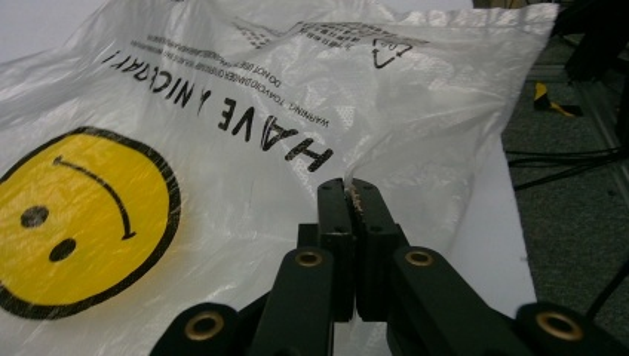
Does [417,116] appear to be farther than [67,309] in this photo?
Yes

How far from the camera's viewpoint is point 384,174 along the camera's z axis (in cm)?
13.9

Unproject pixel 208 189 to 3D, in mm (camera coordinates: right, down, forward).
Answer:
(-53, 6, 163)

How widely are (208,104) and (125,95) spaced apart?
6.6 cm

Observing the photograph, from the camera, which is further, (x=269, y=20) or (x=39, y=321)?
(x=269, y=20)

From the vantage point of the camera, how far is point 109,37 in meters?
0.236

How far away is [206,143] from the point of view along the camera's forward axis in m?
0.171

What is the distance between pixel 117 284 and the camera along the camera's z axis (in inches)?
5.06

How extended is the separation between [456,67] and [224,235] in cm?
14.3

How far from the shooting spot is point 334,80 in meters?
0.169

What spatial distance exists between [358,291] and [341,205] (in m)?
0.024

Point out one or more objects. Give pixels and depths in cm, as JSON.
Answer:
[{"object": "bag", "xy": [223, 132], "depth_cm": 17.0}]

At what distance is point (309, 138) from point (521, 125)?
1.092 metres

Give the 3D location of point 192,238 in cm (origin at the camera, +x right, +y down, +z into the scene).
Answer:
(-5.4, 2.7, 14.4)

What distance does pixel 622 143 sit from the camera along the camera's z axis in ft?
2.980

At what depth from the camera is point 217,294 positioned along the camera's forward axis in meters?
0.122

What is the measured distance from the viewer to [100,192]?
16.5cm
